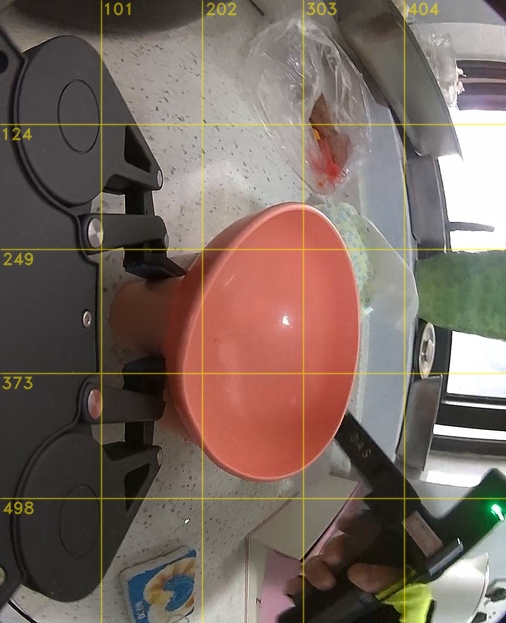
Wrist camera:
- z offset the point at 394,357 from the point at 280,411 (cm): 17.1
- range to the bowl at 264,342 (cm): 18.7
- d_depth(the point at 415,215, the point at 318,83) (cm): 9.3
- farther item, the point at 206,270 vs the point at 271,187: point at 271,187
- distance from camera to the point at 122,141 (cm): 6.3
